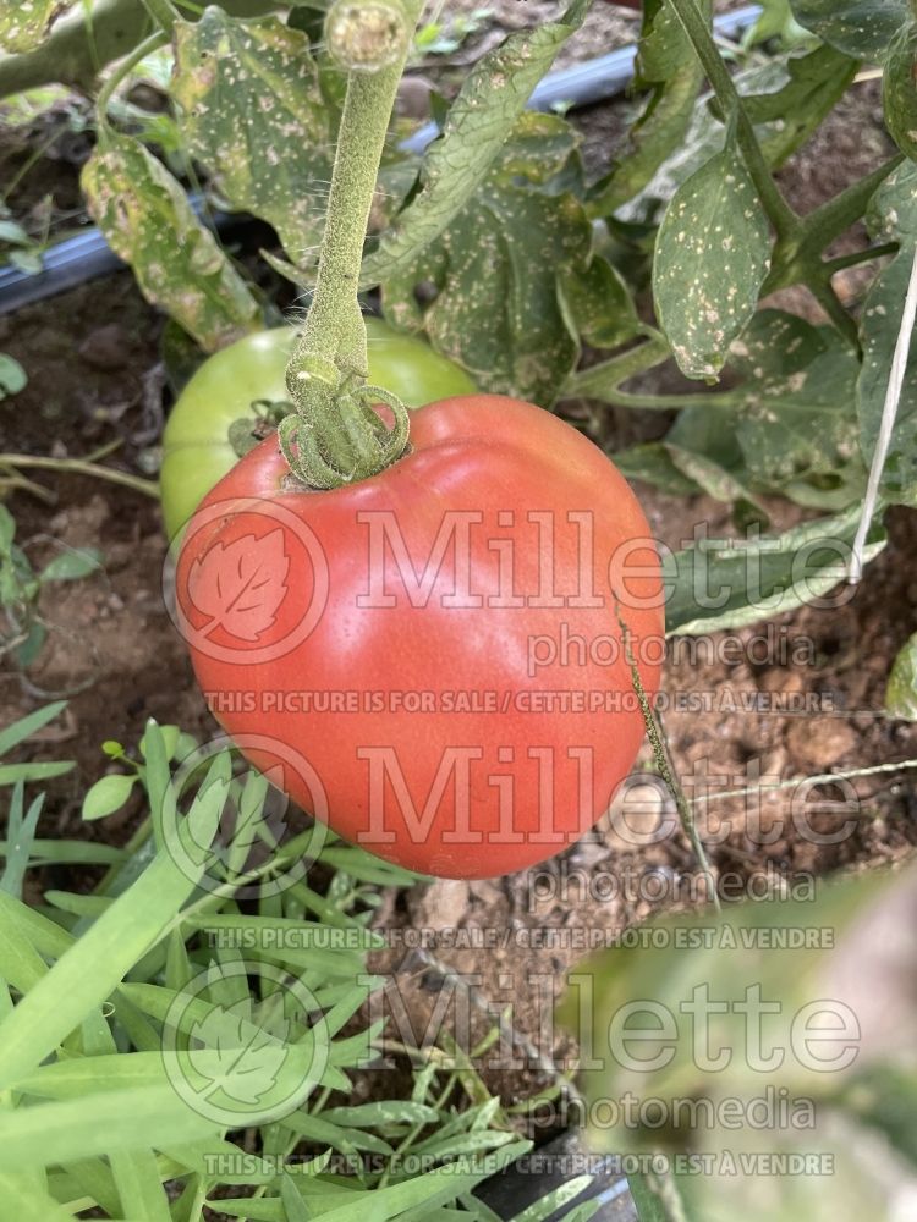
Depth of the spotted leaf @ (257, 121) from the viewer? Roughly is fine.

32 centimeters

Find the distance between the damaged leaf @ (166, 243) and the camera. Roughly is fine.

36 centimeters

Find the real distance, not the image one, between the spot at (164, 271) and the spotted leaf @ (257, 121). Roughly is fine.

5 centimeters

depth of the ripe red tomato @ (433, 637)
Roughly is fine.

26 centimeters

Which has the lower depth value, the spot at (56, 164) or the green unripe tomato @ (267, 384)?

The green unripe tomato @ (267, 384)

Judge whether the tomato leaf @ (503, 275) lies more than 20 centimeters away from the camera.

Yes

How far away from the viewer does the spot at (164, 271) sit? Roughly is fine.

36 centimeters

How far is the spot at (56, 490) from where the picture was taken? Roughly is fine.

40 centimeters

